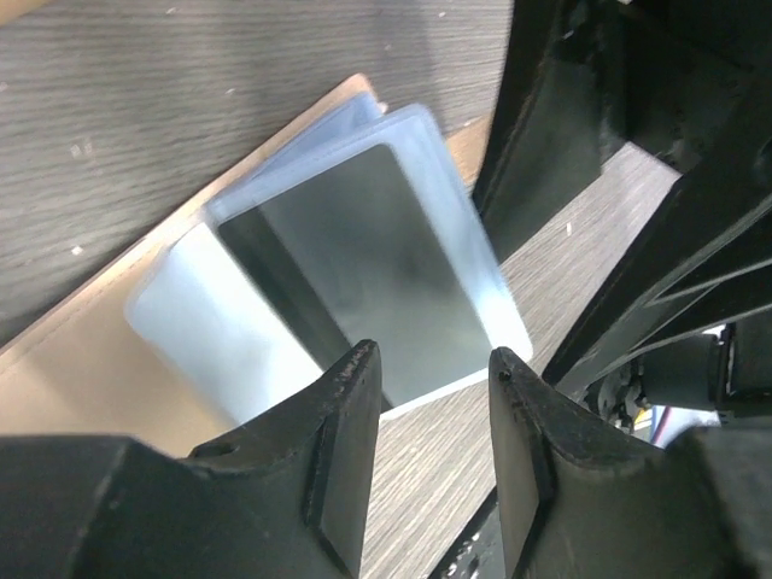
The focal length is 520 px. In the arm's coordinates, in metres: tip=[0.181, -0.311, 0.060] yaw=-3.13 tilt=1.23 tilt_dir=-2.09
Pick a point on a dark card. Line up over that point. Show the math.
Dark card: pixel (370, 258)
Spot straight below the gripper: (321, 351)
Gap right in the image ≈ -0.010 m, ignoring height (the point only appears right of the landing spot because of the viewpoint)
Gap up in the image ≈ 0.028 m
Image right, in the arm's axes = (cos(yaw), sin(yaw)) = (cos(-3.13), sin(-3.13)) = (-1.000, -0.012)
Image up, in the arm's axes = (-sin(yaw), cos(yaw)) = (0.012, -1.000)
Move = gap right × image right + gap up × image up = -0.010 × (-1.000, -0.012) + 0.028 × (0.012, -1.000) = (0.010, -0.028) m
Target = tip + move = (0.181, -0.311) + (0.010, -0.028) = (0.191, -0.339) m
Length of the move = √(0.010² + (-0.028)²) = 0.030 m
Lined up before the move (within 0.02 m)? 0.030 ≥ 0.02, so no
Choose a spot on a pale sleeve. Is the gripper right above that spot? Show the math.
Pale sleeve: pixel (202, 332)
Spot straight below the gripper: (321, 351)
Gap right in the image ≈ -0.046 m
Gap up in the image ≈ 0.007 m
Image right, in the arm's axes = (cos(yaw), sin(yaw)) = (cos(-3.13), sin(-3.13)) = (-1.000, -0.012)
Image up, in the arm's axes = (-sin(yaw), cos(yaw)) = (0.012, -1.000)
Move = gap right × image right + gap up × image up = -0.046 × (-1.000, -0.012) + 0.007 × (0.012, -1.000) = (0.046, -0.006) m
Target = tip + move = (0.181, -0.311) + (0.046, -0.006) = (0.227, -0.317) m
Length of the move = √(0.046² + (-0.006)²) = 0.046 m
Lined up (within 0.02 m)? 0.046 ≥ 0.02, so no
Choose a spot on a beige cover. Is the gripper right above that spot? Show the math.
Beige cover: pixel (62, 373)
Spot straight below the gripper: (321, 351)
Gap right in the image ≈ -0.075 m
Gap up in the image ≈ -0.002 m
Image right, in the arm's axes = (cos(yaw), sin(yaw)) = (cos(-3.13), sin(-3.13)) = (-1.000, -0.012)
Image up, in the arm's axes = (-sin(yaw), cos(yaw)) = (0.012, -1.000)
Move = gap right × image right + gap up × image up = -0.075 × (-1.000, -0.012) + (-0.002) × (0.012, -1.000) = (0.075, 0.003) m
Target = tip + move = (0.181, -0.311) + (0.075, 0.003) = (0.256, -0.308) m
Length of the move = √(0.075² + 0.003²) = 0.075 m
Lined up (within 0.02 m)? 0.075 ≥ 0.02, so no
